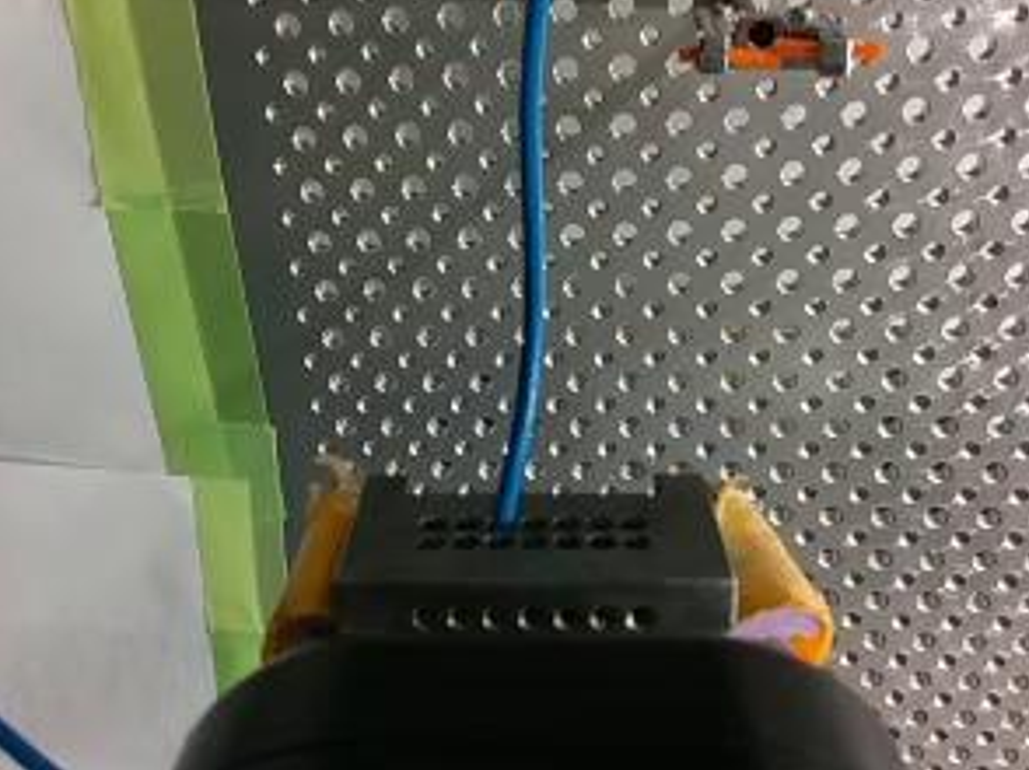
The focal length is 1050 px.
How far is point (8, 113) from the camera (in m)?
0.409
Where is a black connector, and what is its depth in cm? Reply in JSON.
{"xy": [558, 593], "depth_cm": 11.3}
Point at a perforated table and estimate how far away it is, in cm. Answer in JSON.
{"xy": [855, 337], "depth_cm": 39.9}
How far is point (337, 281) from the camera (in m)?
0.418
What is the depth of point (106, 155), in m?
0.410
